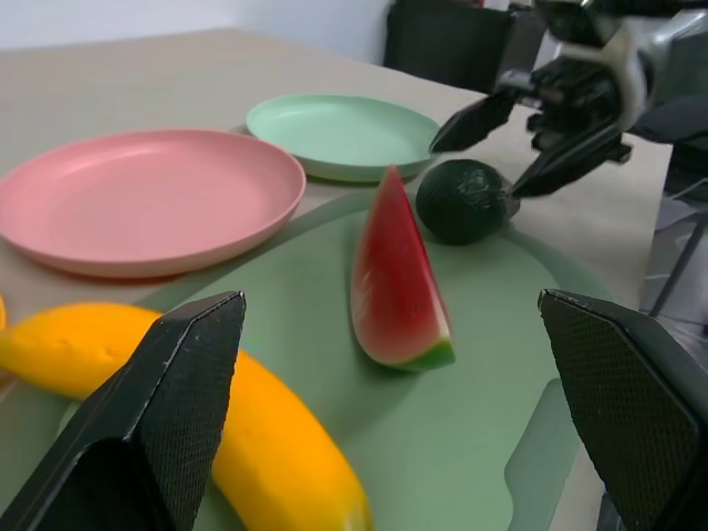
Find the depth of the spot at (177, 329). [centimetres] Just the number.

7.2

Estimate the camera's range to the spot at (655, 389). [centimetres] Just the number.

6.2

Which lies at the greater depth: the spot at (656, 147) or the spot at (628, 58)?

spot at (656, 147)

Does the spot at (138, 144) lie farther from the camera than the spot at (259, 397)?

Yes

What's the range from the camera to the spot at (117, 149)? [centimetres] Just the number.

34.2

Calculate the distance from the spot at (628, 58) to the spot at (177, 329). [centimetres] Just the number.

27.3

